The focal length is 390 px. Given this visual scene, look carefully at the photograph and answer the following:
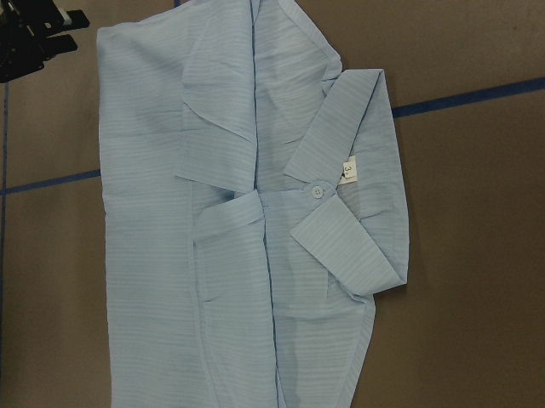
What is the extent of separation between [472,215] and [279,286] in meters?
0.193

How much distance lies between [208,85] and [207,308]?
0.849ft

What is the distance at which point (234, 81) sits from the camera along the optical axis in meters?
0.448

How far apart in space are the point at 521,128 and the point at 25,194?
2.181 feet

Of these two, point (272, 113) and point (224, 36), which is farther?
point (224, 36)

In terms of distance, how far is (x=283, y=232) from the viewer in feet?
1.346

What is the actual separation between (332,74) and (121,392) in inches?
17.69

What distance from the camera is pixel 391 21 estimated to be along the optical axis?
0.372 metres

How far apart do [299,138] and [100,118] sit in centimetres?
29.6

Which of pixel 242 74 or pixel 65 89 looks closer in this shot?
pixel 242 74

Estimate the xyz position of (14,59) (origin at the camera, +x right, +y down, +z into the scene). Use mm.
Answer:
(-295, -164, 448)

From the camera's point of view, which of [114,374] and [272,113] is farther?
[114,374]

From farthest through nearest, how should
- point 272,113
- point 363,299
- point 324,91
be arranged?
point 272,113 > point 324,91 > point 363,299

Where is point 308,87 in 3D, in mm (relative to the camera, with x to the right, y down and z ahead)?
(36, -119, 407)

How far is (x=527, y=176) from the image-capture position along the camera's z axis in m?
0.313

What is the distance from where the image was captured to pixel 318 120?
1.302 feet

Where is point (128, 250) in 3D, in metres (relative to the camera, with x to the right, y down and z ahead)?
(-0.185, 0.061, 0.500)

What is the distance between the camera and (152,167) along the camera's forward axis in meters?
0.497

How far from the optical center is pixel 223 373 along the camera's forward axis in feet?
1.384

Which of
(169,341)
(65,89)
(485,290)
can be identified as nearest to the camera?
(485,290)

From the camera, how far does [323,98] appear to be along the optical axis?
398mm

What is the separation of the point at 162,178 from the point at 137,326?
18.5 cm

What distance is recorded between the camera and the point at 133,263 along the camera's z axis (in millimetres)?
495
